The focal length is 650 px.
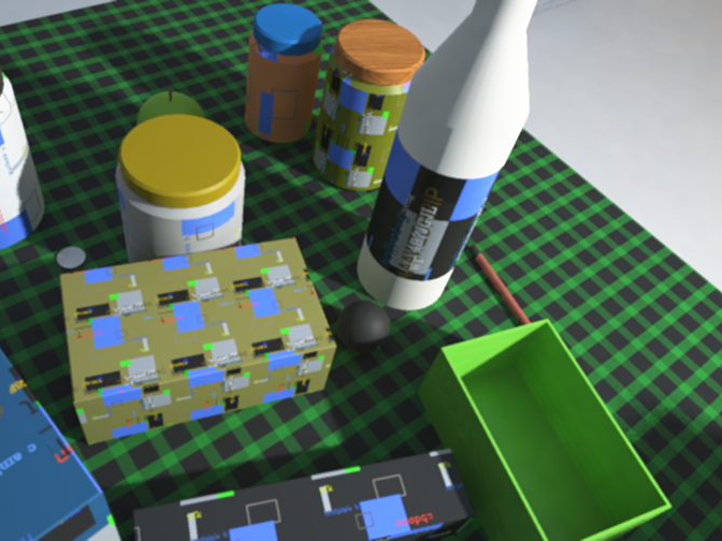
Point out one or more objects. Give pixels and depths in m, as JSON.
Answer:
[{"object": "coin", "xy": [71, 258], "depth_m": 0.502}, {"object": "bin", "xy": [536, 440], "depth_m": 0.481}, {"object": "jar", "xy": [363, 101], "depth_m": 0.523}, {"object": "pen", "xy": [499, 286], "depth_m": 0.560}]

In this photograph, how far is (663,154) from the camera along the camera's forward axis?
6.468ft

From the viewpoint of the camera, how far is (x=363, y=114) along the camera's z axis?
53.3 centimetres

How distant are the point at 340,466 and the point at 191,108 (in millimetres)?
327

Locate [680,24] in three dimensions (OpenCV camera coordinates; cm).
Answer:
(119.2, -92.1, 249.6)

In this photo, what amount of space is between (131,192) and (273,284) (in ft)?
0.371

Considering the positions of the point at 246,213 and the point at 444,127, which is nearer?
the point at 444,127

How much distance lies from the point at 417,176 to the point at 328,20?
0.428 metres

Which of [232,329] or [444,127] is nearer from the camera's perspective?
[444,127]

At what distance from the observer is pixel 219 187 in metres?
0.424

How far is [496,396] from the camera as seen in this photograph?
49.7cm

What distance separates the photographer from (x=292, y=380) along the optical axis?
44.6 cm

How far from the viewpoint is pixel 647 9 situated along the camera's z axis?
99.41 inches

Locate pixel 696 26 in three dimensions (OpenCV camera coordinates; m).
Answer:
(1.256, -0.916, 2.507)

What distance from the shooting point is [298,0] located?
2.599ft

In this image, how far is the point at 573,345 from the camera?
0.545m

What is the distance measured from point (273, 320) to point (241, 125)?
27.7cm
